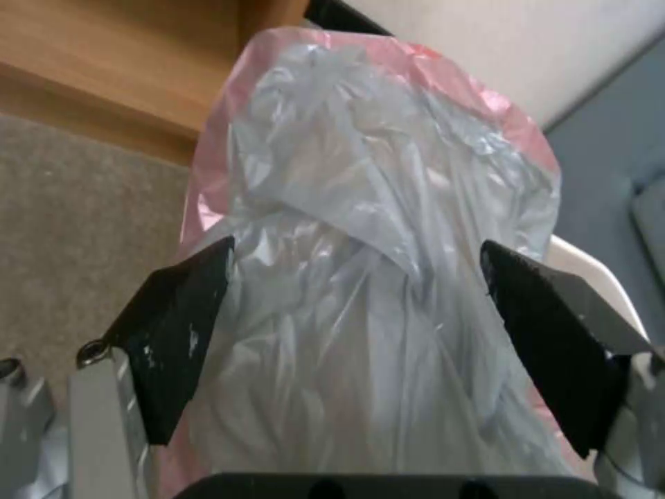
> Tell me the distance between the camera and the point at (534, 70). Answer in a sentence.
I'd say 73.7 centimetres.
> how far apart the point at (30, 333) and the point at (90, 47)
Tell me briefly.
~21.0 centimetres
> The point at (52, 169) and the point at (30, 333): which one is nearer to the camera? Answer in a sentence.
The point at (30, 333) is closest.
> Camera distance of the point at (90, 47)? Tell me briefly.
33.3 centimetres from the camera.
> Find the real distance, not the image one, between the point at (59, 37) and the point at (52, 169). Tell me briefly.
Approximately 9.5 centimetres.
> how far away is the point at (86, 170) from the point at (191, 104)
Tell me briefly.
Close to 12.1 centimetres.
